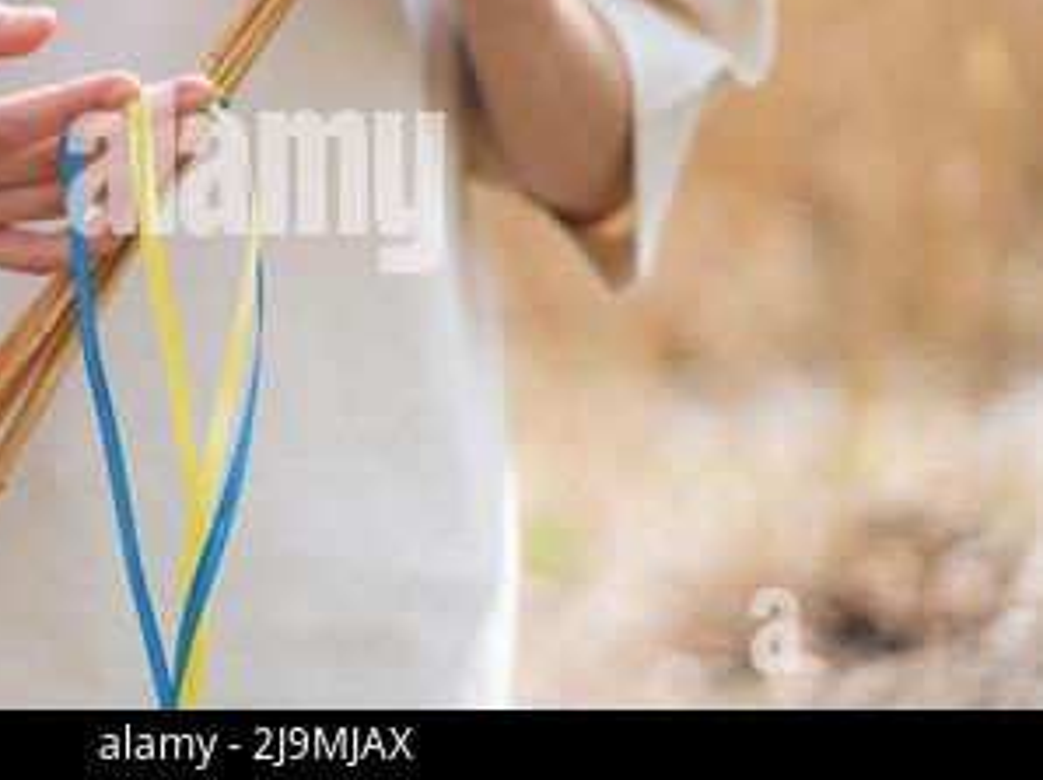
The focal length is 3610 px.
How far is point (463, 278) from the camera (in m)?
1.737
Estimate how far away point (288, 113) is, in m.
1.662
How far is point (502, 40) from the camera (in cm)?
169.1
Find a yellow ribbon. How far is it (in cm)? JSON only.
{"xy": [180, 393], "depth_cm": 151.6}
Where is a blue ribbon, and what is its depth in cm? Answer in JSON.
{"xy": [120, 459], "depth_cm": 149.6}
